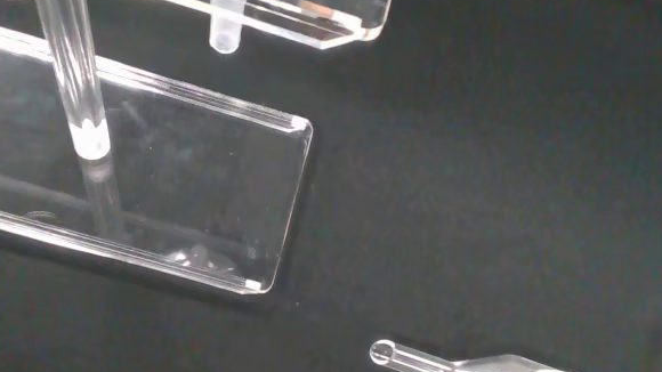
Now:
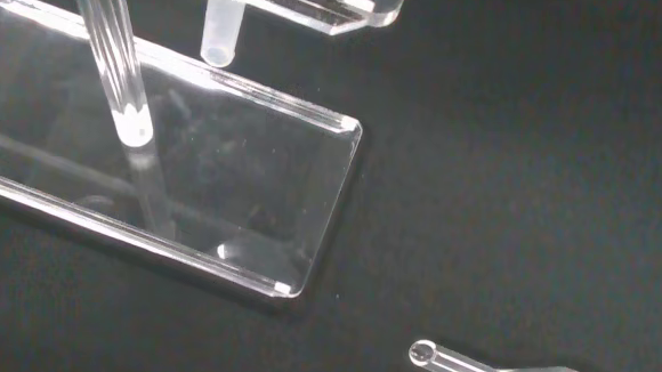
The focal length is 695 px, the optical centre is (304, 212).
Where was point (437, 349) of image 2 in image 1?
[396, 348]
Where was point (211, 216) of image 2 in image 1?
[171, 225]
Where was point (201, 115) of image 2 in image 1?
[156, 125]
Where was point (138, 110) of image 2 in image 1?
[96, 123]
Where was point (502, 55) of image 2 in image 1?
[440, 63]
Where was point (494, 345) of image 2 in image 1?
[448, 337]
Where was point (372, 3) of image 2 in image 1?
[359, 20]
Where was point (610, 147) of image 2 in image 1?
[541, 147]
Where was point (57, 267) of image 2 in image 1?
[16, 283]
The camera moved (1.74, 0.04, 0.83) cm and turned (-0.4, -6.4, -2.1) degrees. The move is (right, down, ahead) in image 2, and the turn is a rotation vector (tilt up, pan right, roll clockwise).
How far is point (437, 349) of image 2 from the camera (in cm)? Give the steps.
Match in image 1: (396, 348)
Lens distortion: small
With the camera's turn undone = (396, 348) rotated by (0.4, 6.4, 2.1) degrees = (471, 351)
Disparity in x = 471 - 437 = 34 px
Pixels from centre = 471 - 304 = 167 px
Depth = (focal length * move right - pixels from centre * move ahead) / disparity = (695 * 1.74 - 167 * 0.83) / 34 = (1209.3 - 138.61) / 34 = 1070.69 / 34 = 31.5 cm
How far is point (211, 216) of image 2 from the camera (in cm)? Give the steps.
Match in image 1: (171, 225)
Lens distortion: small
With the camera's turn undone = (171, 225) rotated by (0.4, 6.4, 2.1) degrees = (250, 217)
Disparity in x = 250 - 211 = 39 px
Pixels from centre = 250 - 304 = -54 px
Depth = (focal length * move right - pixels from centre * move ahead) / disparity = (695 * 1.74 - (-54) * 0.83) / 39 = (1209.3 - (-44.82)) / 39 = 1254.12 / 39 = 32.2 cm
